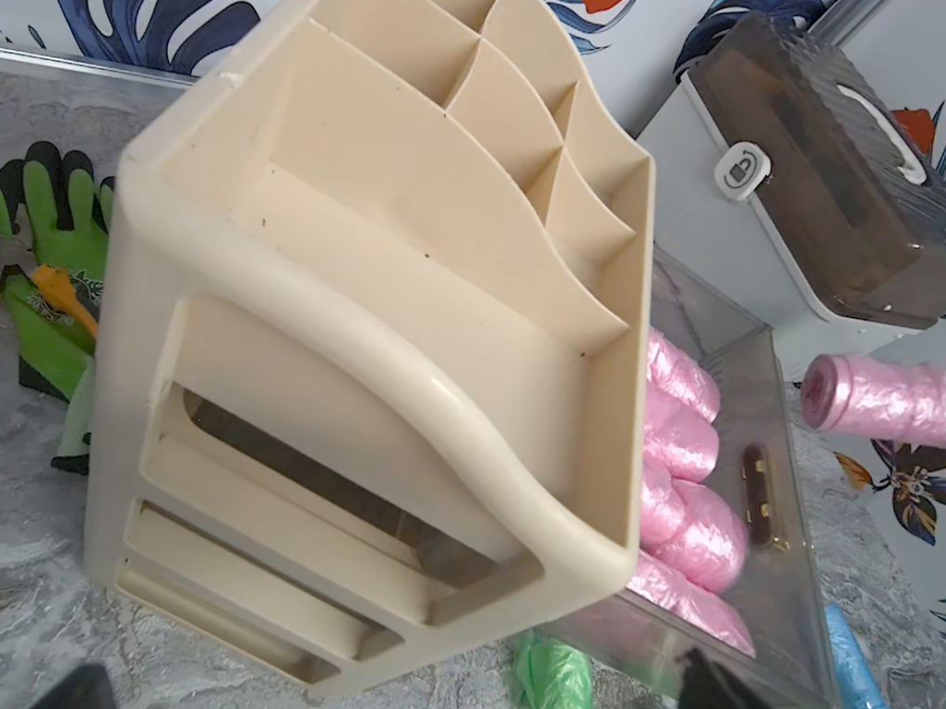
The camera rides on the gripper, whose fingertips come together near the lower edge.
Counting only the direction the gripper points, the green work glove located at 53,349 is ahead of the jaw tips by 27 cm.
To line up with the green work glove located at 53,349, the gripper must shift left.
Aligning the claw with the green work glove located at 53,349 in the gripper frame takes 21 cm to the left and 8 cm down.
